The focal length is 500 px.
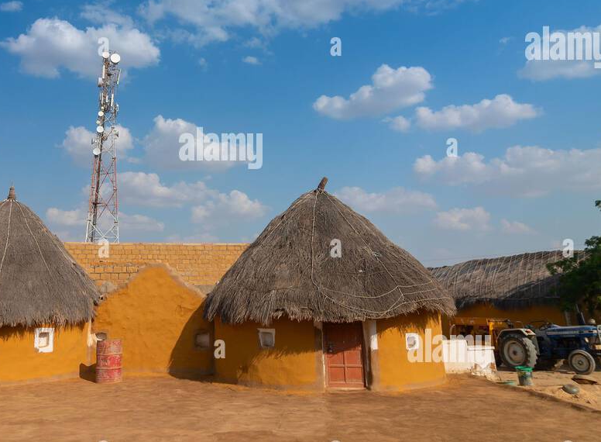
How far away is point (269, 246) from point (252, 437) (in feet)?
25.7

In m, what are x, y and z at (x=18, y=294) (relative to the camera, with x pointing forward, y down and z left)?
(15.04, 2.37, 8.98)

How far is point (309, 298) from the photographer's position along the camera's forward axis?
14.5 meters

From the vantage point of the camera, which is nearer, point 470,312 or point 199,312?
point 199,312

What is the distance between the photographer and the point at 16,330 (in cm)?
1477

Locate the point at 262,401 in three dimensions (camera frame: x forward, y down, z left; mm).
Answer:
(13172, 4565, 1058)

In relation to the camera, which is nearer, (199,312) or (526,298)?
(199,312)

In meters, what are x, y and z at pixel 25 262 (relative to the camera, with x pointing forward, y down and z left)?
(16.16, 1.46, 9.47)

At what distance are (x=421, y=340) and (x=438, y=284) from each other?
2295 millimetres

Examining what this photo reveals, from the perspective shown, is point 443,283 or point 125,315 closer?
point 125,315

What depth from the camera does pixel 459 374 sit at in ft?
58.1

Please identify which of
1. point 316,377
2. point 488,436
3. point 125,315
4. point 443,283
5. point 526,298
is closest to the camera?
point 488,436

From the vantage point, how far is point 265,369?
1485 centimetres

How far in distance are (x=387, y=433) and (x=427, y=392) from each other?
16.0 feet

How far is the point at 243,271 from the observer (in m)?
16.4

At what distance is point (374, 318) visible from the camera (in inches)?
569

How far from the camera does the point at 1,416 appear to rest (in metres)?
10.8

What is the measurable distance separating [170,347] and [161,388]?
124 inches

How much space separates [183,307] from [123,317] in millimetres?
2262

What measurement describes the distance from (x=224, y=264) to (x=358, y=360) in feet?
36.1

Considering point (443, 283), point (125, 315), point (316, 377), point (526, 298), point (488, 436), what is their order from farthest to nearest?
1. point (443, 283)
2. point (526, 298)
3. point (125, 315)
4. point (316, 377)
5. point (488, 436)

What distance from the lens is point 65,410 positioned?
11.6m

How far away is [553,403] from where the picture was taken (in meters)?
13.0
